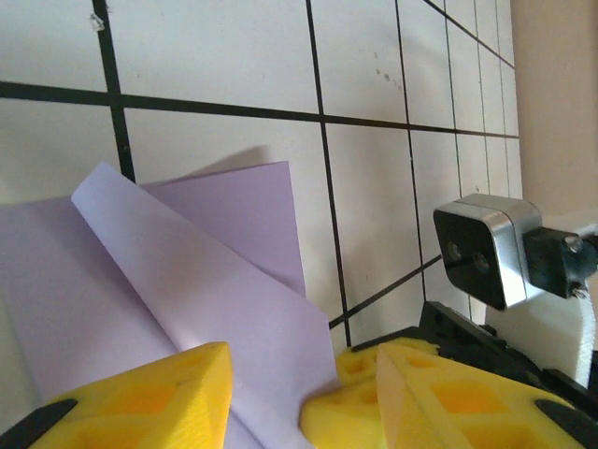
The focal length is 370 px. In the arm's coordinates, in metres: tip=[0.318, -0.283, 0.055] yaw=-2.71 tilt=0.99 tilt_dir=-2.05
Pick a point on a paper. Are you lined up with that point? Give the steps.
Paper: pixel (200, 289)
Spot straight below the gripper: (198, 337)
Offset right in the picture ≈ -0.001 m
Offset up in the picture ≈ 0.016 m
Picture right, in the arm's axes = (cos(yaw), sin(yaw)) = (cos(-2.71), sin(-2.71)) = (-0.908, -0.418)
Picture up, in the arm's axes = (-sin(yaw), cos(yaw)) = (0.418, -0.908)
Move = offset right × picture right + offset up × picture up = -0.001 × (-0.908, -0.418) + 0.016 × (0.418, -0.908) = (0.008, -0.014) m
New position = tip + move = (0.318, -0.283) + (0.008, -0.014) = (0.326, -0.297) m
Distance to move = √(0.008² + (-0.014)²) = 0.016 m
Lined up (within 0.02 m)? 0.016 < 0.02, so yes
